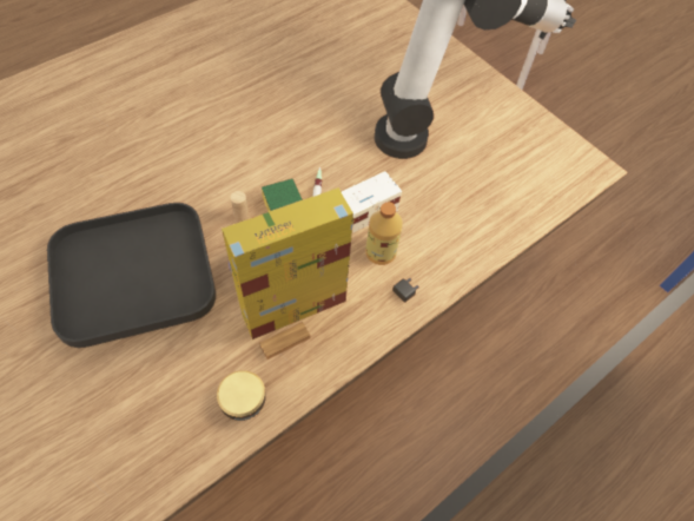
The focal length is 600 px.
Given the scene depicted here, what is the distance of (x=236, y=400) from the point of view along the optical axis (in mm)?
1066

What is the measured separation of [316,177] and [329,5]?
64.4 cm

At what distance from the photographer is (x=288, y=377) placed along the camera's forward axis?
1128 mm

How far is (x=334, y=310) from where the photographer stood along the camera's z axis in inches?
47.47

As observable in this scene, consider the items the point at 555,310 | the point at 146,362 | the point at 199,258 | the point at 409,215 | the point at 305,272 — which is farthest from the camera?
the point at 555,310

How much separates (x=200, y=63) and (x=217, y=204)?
46.6cm

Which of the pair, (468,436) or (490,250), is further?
(468,436)

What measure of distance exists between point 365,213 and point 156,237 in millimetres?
447

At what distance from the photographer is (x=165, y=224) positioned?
1293 millimetres

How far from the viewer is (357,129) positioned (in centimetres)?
146.7

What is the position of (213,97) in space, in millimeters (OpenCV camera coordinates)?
(-334, -409, 1503)

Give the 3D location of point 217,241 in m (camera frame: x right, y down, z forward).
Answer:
(-0.276, -0.041, 1.281)

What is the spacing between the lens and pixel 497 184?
139.5 centimetres

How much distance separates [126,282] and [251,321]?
302mm

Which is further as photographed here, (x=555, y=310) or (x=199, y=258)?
(x=555, y=310)

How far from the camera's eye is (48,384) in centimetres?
110.3

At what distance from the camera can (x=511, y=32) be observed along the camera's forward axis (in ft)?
8.864
